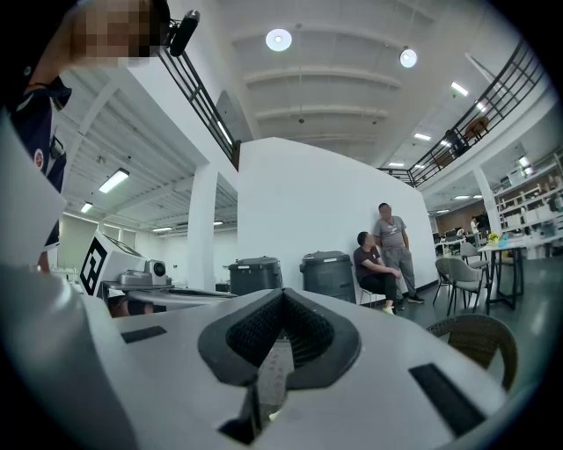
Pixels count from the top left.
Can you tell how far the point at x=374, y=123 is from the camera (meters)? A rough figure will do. 4.10 meters.
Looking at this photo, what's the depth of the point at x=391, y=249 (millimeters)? 1769 millimeters.
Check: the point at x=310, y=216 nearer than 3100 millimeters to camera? Yep.
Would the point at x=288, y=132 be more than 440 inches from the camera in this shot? Nope.
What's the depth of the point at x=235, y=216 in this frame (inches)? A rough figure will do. 157 inches.
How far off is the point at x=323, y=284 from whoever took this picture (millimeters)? 1282 millimeters.
